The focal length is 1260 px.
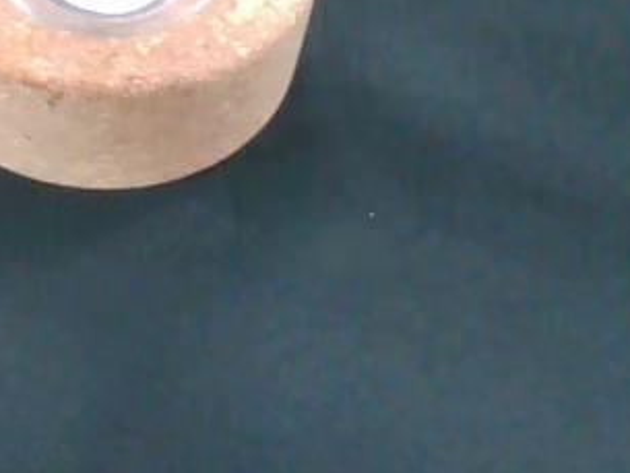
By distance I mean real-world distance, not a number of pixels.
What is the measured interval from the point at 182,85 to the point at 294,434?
62 millimetres

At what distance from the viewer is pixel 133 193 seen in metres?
0.229

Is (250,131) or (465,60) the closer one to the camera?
(250,131)

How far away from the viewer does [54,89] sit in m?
0.204

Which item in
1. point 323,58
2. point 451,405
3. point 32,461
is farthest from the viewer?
point 323,58

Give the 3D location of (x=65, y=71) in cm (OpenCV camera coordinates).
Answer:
(-4.1, -2.7, 20.4)

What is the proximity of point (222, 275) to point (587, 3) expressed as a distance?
0.107 metres

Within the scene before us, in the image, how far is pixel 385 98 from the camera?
0.825 ft

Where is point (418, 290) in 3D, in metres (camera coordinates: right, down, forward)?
(0.019, 0.010, 0.231)

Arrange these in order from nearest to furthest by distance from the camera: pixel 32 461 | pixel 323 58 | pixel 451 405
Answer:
1. pixel 32 461
2. pixel 451 405
3. pixel 323 58

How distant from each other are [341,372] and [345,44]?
0.238ft

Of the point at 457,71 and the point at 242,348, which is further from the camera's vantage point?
the point at 457,71

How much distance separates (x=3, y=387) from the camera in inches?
8.12

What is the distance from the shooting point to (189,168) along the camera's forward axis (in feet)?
0.759

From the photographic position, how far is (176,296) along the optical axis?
0.725 feet

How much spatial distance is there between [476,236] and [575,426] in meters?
0.040

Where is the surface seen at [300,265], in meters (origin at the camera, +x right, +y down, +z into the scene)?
(-0.003, 0.005, 0.229)

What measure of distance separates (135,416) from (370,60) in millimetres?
90

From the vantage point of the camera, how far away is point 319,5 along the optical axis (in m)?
0.260

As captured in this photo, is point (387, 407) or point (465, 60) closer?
point (387, 407)

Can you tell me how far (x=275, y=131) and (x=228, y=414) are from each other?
0.194 feet

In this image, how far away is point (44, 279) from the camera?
21.7 centimetres

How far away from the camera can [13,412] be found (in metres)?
0.205
